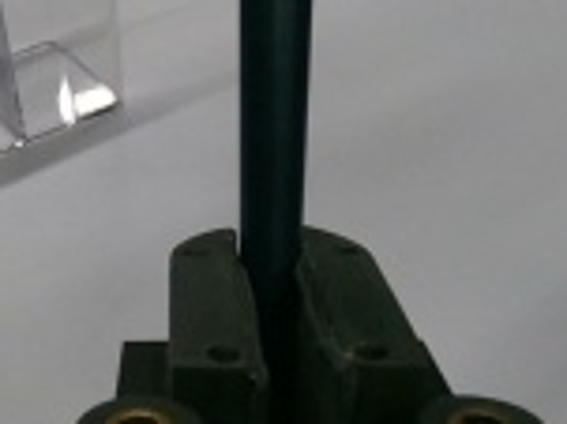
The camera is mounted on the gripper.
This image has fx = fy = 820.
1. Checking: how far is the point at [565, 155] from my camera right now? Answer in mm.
~292 mm
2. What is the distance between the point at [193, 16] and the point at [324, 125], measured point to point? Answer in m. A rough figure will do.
~0.09 m
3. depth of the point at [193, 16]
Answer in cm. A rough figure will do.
~35 cm
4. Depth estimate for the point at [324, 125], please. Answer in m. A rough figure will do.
~0.30 m
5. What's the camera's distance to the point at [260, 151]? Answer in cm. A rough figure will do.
~8 cm
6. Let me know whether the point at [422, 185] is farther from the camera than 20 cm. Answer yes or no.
Yes
